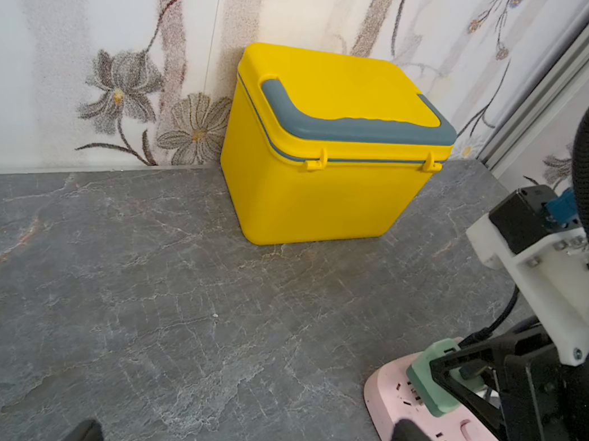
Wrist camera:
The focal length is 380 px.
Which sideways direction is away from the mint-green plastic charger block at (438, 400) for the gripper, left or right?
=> left
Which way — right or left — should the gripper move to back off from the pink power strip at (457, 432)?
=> left
